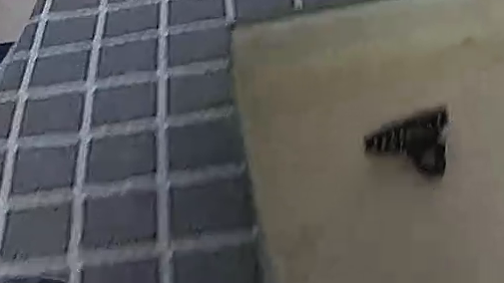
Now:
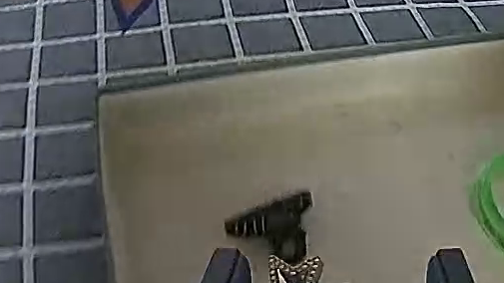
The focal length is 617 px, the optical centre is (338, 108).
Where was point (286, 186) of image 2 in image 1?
[423, 103]
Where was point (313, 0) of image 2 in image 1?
out of view
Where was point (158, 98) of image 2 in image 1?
[289, 30]
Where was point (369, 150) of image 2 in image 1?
[502, 73]
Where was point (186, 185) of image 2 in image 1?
[322, 111]
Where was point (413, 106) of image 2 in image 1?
out of view
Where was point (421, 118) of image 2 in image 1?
out of view
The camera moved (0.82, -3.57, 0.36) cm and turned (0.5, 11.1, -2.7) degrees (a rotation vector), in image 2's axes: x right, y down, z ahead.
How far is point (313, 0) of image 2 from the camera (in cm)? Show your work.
Match in image 1: out of view, so can't triangulate
Depth ≈ 42.6 cm
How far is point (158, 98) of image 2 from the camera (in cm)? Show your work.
Match in image 1: (289, 30)
Lens distortion: too large to triangulate
Depth ≈ 30.9 cm
